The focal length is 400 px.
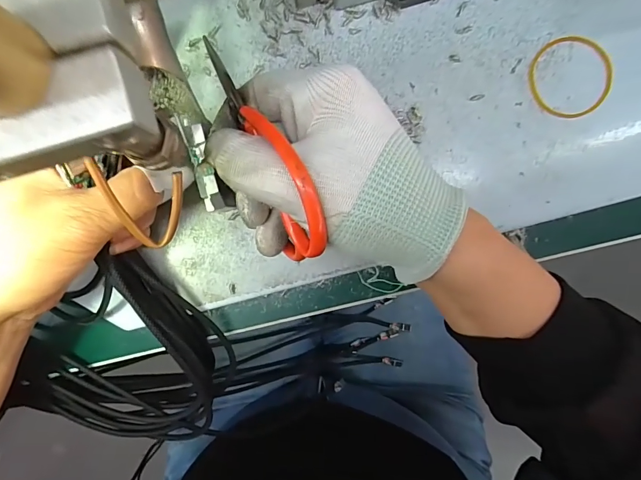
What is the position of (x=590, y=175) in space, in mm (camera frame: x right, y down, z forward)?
(156, -37, 242)

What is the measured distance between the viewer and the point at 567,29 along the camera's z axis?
0.239m

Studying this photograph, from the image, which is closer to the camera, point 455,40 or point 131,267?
point 131,267

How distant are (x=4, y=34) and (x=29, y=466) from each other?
139.6 cm

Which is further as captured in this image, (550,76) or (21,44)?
(550,76)

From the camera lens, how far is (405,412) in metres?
0.422

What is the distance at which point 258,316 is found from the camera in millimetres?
259

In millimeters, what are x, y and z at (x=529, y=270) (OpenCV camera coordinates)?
(93, 14, 186)

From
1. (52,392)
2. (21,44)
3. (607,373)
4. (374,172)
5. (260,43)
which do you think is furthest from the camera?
(52,392)

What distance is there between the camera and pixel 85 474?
1.094 metres

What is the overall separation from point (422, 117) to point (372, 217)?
107 mm

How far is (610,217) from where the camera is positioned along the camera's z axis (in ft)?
0.989

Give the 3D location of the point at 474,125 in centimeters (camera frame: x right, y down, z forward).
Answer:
(9.0, -6.8, 24.2)

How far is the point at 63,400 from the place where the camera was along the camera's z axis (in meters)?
0.263

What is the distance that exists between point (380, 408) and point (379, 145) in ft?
1.078

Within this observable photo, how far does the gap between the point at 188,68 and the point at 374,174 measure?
0.479 feet

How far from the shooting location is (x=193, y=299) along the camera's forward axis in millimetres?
242

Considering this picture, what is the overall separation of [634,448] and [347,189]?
0.181 m

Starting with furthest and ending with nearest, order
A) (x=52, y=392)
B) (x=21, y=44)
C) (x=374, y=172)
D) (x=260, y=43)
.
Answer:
(x=52, y=392) → (x=260, y=43) → (x=374, y=172) → (x=21, y=44)

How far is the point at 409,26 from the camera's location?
9.34 inches

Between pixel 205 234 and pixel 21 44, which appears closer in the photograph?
pixel 21 44

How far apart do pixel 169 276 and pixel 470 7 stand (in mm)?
241

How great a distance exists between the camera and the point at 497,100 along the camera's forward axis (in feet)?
0.790
